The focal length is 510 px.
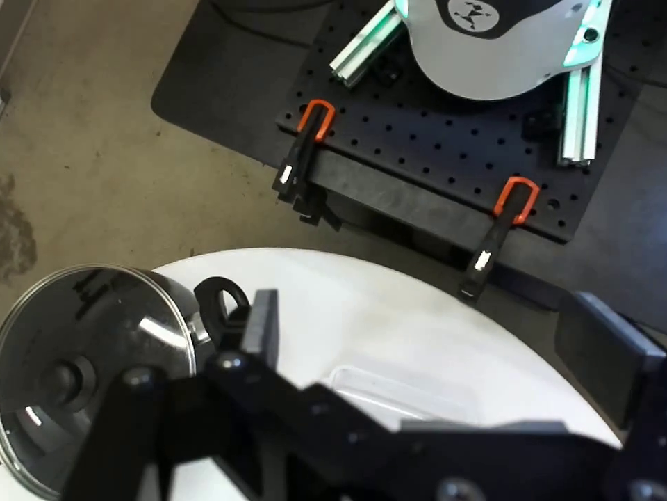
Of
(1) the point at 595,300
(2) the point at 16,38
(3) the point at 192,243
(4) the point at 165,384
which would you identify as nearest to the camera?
(4) the point at 165,384

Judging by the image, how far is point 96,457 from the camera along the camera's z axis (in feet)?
0.283

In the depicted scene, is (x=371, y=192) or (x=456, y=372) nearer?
(x=371, y=192)

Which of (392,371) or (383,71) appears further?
(392,371)

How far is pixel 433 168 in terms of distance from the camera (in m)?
0.490

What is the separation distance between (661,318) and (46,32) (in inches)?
89.65

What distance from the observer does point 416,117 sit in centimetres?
50.0

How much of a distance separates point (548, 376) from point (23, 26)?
7.623ft

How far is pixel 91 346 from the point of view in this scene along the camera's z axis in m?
0.556

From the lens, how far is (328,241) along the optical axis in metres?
1.557

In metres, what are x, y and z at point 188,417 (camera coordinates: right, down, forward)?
(-0.031, 0.036, 0.110)

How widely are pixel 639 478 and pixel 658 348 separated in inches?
2.37

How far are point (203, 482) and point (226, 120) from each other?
0.431 metres

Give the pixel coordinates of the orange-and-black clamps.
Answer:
(499, 233)

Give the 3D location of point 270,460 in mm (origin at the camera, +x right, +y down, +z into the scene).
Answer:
(-12, 41, 98)

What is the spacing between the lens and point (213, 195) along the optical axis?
5.558ft

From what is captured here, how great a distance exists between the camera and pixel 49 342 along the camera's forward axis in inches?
23.85

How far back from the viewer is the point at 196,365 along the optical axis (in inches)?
20.77
